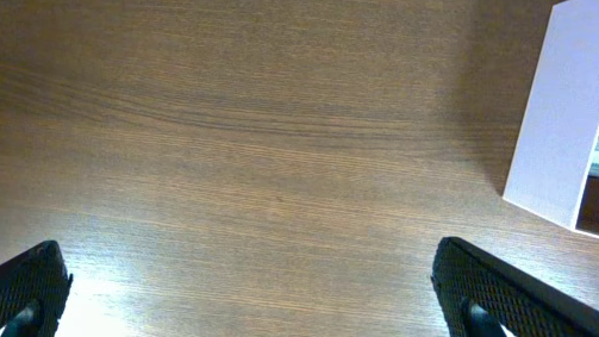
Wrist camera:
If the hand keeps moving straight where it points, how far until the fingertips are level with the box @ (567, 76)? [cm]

approx. 23.3 cm

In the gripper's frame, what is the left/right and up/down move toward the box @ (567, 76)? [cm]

right 25.9 cm, down 3.3 cm

